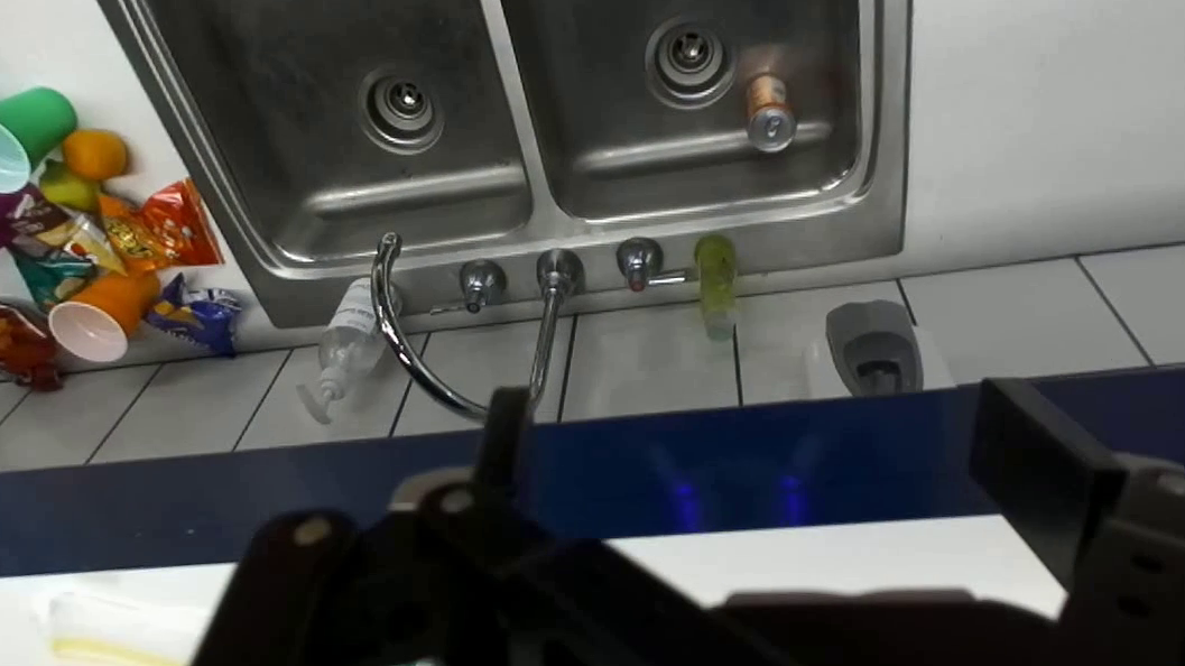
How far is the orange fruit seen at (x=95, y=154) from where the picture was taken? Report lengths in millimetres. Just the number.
967
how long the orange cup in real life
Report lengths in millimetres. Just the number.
113
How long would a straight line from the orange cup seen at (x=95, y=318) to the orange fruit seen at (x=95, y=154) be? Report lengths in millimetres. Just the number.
197
